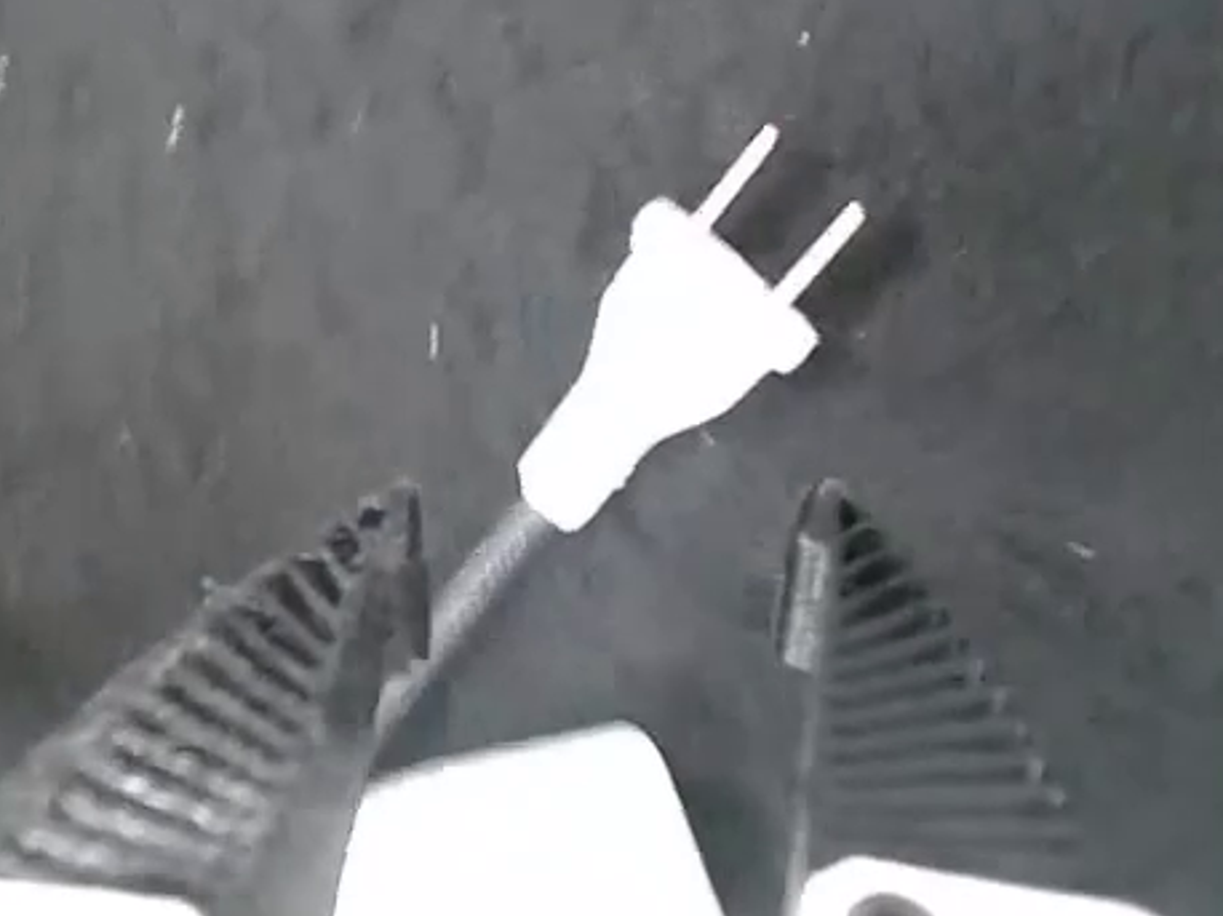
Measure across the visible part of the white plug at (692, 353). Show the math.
Physical size ≈ 2.2 cm
Endpoints: (626, 263), (730, 405)
Apparent size = √((730 − 626)² + (405 − 263)²) = 176 px
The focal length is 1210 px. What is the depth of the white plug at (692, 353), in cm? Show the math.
Distance from the camera = focal length × physical size / apparent size = 1210 × 2.2 / 176 = 15.1 cm
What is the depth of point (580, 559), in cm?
15.9
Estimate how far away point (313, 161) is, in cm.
16.1
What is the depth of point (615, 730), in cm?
16.0
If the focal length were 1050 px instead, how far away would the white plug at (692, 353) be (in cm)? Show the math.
Distance from the camera = focal length × physical size / apparent size = 1050 × 2.2 / 176 = 13.1 cm
